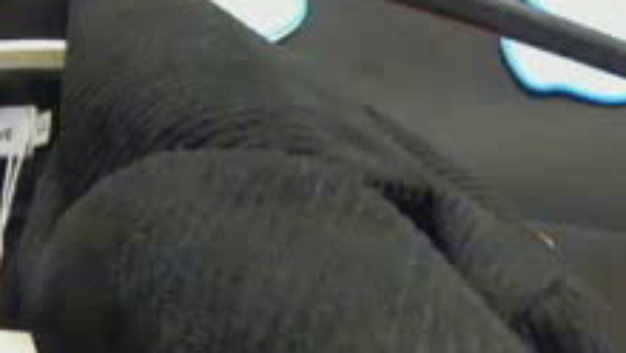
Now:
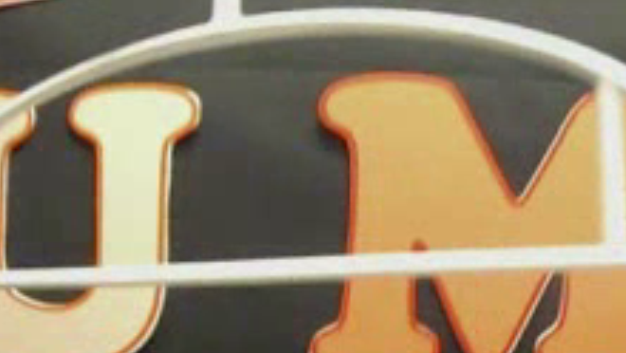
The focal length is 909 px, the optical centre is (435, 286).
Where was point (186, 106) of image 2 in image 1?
out of view
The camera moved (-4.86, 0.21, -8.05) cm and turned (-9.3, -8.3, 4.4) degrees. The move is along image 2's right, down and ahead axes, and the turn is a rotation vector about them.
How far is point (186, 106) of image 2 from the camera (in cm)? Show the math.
Match in image 1: out of view, so can't triangulate
Estimated depth ≈ 82.6 cm
